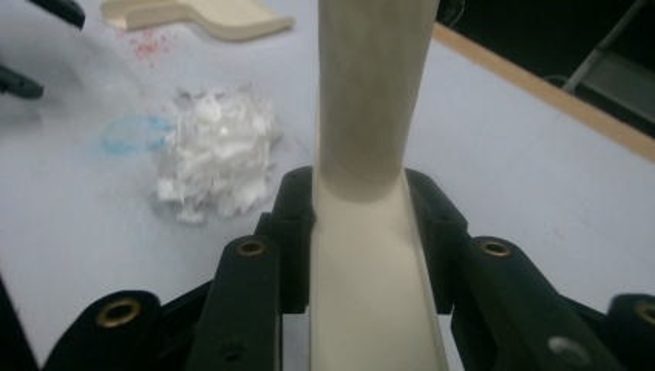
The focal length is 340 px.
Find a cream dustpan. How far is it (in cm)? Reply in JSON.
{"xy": [227, 25], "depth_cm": 36.0}
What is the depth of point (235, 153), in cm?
22.7
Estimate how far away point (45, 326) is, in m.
0.173
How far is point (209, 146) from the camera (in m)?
0.225
